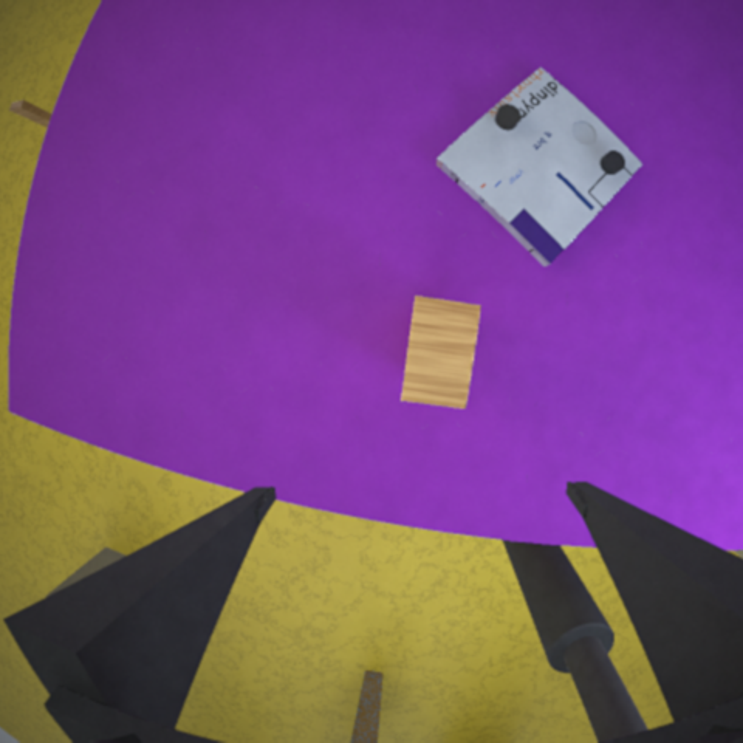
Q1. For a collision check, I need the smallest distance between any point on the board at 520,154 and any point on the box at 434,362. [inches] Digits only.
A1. 3.5

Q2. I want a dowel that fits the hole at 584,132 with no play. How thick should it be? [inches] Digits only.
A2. 1.1

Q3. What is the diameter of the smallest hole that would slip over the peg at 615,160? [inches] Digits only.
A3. 0.8

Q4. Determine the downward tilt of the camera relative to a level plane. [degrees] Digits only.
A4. 81

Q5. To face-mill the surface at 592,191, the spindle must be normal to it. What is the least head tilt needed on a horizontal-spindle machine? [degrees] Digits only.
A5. 90

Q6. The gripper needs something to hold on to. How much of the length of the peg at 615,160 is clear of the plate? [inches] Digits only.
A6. 0.6

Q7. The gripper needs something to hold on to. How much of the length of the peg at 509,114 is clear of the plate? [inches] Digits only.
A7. 0.5

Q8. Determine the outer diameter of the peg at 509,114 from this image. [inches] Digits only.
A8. 0.9

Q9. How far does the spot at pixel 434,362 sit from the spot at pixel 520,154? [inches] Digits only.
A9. 9.4

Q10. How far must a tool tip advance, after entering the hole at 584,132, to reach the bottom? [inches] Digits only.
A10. 0.2

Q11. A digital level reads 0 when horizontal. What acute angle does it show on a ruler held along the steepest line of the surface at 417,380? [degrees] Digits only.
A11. 0

